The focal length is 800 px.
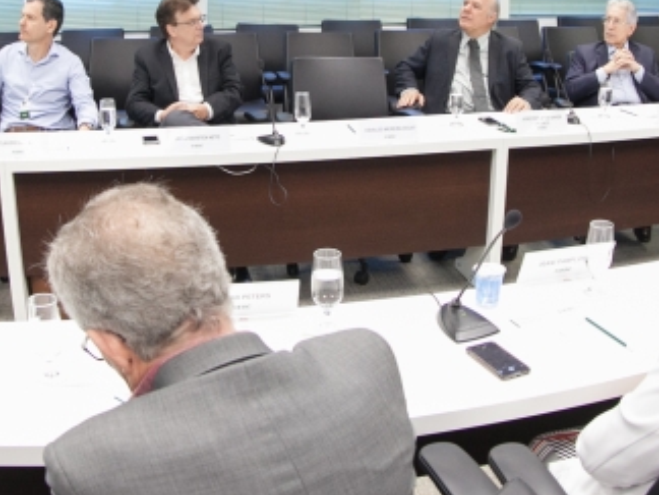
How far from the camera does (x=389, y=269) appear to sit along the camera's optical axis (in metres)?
3.91

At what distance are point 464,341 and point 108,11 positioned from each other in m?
6.28

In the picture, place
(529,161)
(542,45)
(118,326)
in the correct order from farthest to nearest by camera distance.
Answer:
(542,45) → (529,161) → (118,326)

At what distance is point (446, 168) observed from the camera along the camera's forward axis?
132 inches

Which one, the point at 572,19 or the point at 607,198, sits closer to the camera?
the point at 607,198

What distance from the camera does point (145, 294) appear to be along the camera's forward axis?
1026mm

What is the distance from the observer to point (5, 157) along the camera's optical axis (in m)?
2.95

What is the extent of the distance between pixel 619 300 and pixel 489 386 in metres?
0.58

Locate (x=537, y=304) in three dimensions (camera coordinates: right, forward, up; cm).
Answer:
(49, 195, -13)

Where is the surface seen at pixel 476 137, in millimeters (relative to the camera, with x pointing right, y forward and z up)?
(598, 3282, 458)

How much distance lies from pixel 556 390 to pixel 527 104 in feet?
8.81

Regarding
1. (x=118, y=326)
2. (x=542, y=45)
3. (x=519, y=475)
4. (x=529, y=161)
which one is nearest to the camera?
(x=118, y=326)

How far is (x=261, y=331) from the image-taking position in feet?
5.82

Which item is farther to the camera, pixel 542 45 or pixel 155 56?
pixel 542 45

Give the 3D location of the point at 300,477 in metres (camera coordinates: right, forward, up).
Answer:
(-0.03, 0.91, -0.25)

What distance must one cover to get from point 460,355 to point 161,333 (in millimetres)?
841

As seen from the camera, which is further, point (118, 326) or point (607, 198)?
point (607, 198)

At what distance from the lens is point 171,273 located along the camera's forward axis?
1033 mm

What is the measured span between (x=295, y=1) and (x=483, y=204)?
4.51m

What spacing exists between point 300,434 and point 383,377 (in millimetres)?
162

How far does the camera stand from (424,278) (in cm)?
379

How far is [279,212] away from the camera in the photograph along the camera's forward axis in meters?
3.27

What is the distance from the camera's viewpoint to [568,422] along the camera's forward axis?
6.84 feet
